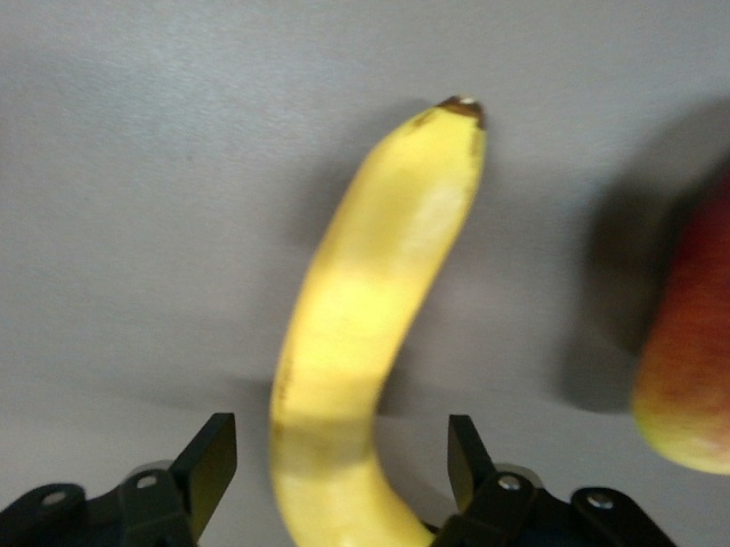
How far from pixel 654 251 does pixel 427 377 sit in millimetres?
96

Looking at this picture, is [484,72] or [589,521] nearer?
[589,521]

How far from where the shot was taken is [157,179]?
160 millimetres

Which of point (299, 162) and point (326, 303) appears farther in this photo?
point (299, 162)

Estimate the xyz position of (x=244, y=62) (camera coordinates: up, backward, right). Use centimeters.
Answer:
(7.3, -14.9, -4.2)

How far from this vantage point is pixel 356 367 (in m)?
0.134

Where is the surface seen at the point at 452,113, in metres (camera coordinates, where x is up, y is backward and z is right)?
(0.047, -0.126, 0.024)

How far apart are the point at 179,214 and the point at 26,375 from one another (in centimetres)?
9.9

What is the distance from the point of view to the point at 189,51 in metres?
0.148

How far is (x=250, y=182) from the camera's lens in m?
0.159

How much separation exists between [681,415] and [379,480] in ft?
0.331

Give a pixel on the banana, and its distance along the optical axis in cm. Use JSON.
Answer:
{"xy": [378, 296], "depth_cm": 12.8}

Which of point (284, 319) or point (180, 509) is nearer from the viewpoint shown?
point (180, 509)

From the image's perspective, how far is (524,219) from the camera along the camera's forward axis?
6.27 inches

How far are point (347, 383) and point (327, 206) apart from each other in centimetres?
6.4

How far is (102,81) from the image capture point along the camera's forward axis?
15.1 cm

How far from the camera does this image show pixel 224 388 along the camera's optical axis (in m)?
0.181

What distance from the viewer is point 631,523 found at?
0.307 feet
